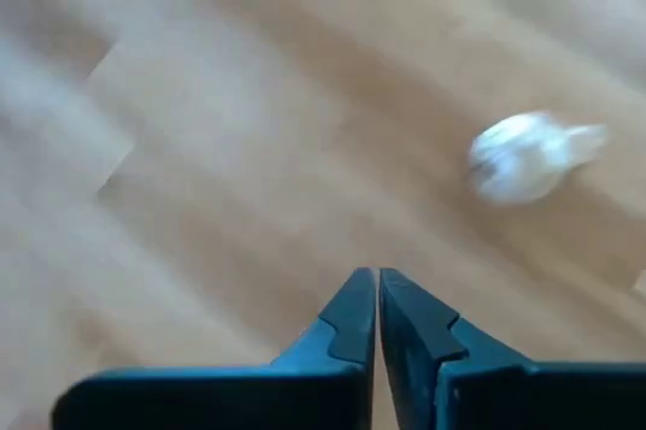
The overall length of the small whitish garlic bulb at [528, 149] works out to 6.8 centimeters.
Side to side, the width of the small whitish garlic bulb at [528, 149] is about 3.7 centimeters.
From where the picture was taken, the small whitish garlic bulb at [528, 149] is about 16.6 centimeters away.
